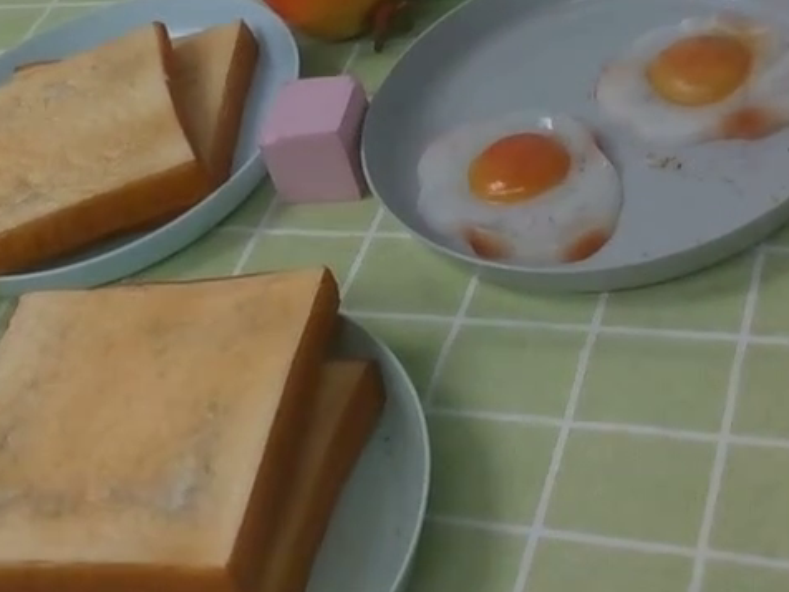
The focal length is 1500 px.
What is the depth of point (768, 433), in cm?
43.9
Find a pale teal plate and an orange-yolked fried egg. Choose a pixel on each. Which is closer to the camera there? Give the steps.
Pale teal plate: pixel (188, 12), depth: about 69.1 cm
Orange-yolked fried egg: pixel (519, 178), depth: about 54.4 cm
Compare the depths: 54.4 < 69.1
Closer: orange-yolked fried egg
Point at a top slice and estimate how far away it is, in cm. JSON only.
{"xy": [115, 465], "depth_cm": 44.6}
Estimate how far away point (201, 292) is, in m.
0.49
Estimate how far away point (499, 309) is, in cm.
51.1
